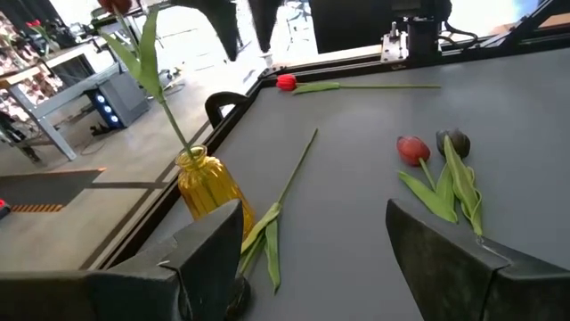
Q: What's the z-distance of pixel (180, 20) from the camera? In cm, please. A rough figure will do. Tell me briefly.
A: I'd estimate 419 centimetres.
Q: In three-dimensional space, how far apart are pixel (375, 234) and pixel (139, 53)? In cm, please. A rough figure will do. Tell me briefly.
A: Roughly 30 centimetres in a straight line.
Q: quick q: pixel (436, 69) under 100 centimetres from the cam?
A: yes
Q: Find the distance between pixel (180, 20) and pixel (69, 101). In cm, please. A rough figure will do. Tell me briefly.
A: ~219 centimetres
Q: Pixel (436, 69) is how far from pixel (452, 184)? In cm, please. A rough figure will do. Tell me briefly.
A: Just about 33 centimetres.
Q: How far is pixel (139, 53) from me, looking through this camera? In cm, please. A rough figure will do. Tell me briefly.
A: 28 centimetres from the camera.
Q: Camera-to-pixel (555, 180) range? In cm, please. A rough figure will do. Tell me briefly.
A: About 29 centimetres from the camera.
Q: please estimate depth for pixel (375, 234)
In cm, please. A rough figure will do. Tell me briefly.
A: That's 30 centimetres.
